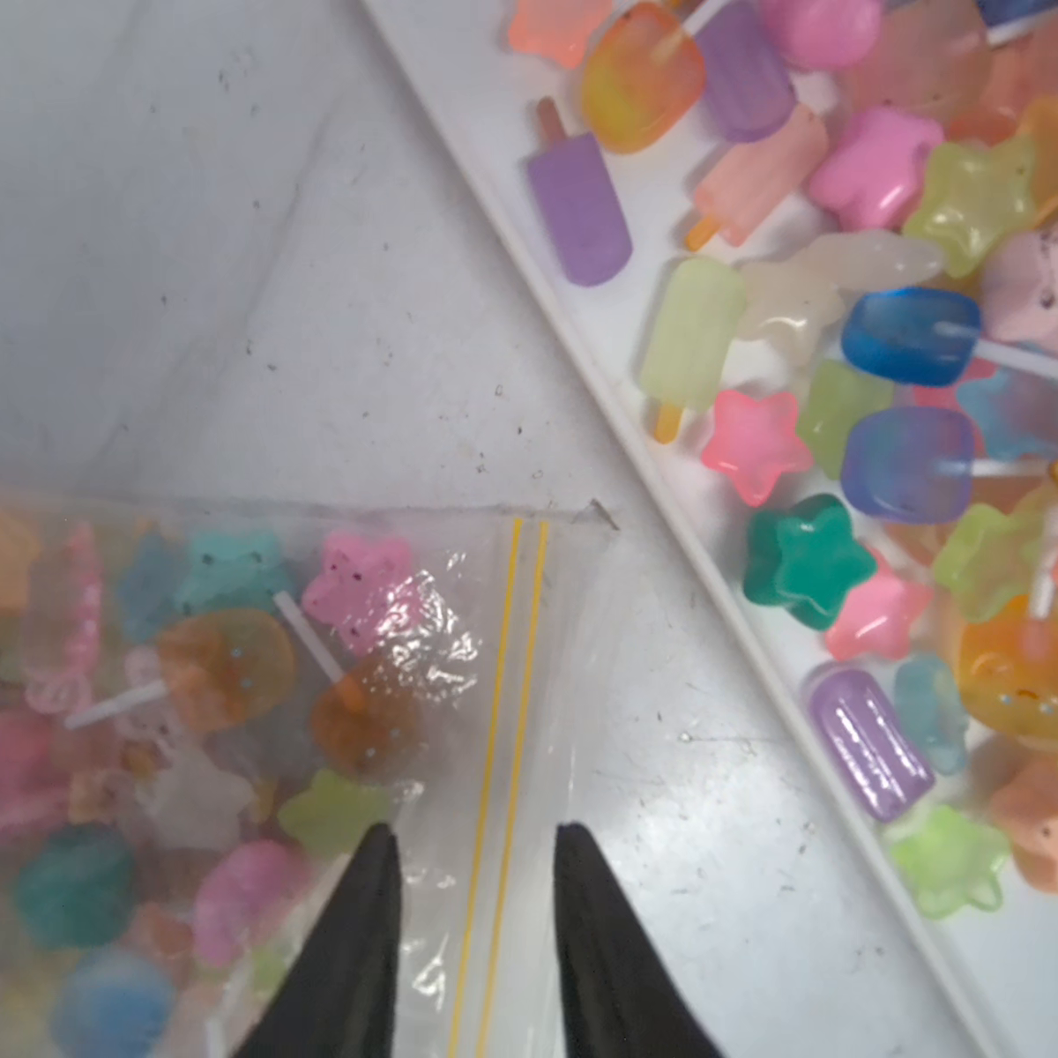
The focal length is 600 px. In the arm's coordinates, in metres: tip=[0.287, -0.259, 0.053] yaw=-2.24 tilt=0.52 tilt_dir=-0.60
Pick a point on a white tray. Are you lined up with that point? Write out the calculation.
White tray: pixel (1031, 1008)
Where the gripper would land: (494, 781)
Error right in the picture ≈ 0.110 m
Error up in the picture ≈ -0.043 m
Picture right, in the arm's axes = (cos(yaw), sin(yaw)) = (cos(-2.24), sin(-2.24)) = (-0.620, -0.784)
Picture up, in the arm's axes = (-sin(yaw), cos(yaw)) = (0.784, -0.620)
Move = error right * picture right + error up * picture up = 0.110 * (-0.620, -0.784) + (-0.043) * (0.784, -0.620) = (-0.102, -0.060) m
Goal = tip + move = (0.287, -0.259) + (-0.102, -0.060) = (0.185, -0.319) m
Distance to move = sqrt((-0.102)^2 + (-0.060)^2) = 0.118 m
Lined up (within 0.02 m)? 0.118 >= 0.02, so no
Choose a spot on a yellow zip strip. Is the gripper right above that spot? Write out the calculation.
Yellow zip strip: pixel (519, 519)
Where the gripper would land: (494, 781)
Error right in the picture ≈ 0.005 m
Error up in the picture ≈ 0.052 m
Picture right, in the arm's axes = (cos(yaw), sin(yaw)) = (cos(-2.24), sin(-2.24)) = (-0.620, -0.784)
Picture up, in the arm's axes = (-sin(yaw), cos(yaw)) = (0.784, -0.620)
Move = error right * picture right + error up * picture up = 0.005 * (-0.620, -0.784) + 0.052 * (0.784, -0.620) = (0.038, -0.036) m
Goal = tip + move = (0.287, -0.259) + (0.038, -0.036) = (0.325, -0.295) m
Distance to move = sqrt(0.038^2 + (-0.036)^2) = 0.052 m
Lined up (within 0.02 m)? 0.052 >= 0.02, so no
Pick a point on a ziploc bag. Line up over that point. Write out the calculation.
Ziploc bag: pixel (37, 740)
Where the gripper would land: (494, 781)
Error right in the picture ≈ -0.088 m
Error up in the picture ≈ 0.012 m
Picture right, in the arm's axes = (cos(yaw), sin(yaw)) = (cos(-2.24), sin(-2.24)) = (-0.620, -0.784)
Picture up, in the arm's axes = (-sin(yaw), cos(yaw)) = (0.784, -0.620)
Move = error right * picture right + error up * picture up = -0.088 * (-0.620, -0.784) + 0.012 * (0.784, -0.620) = (0.064, 0.062) m
Goal = tip + move = (0.287, -0.259) + (0.064, 0.062) = (0.351, -0.197) m
Distance to move = sqrt(0.064^2 + 0.062^2) = 0.089 m
Lined up before moving (within 0.02 m)? 0.089 >= 0.02, so no
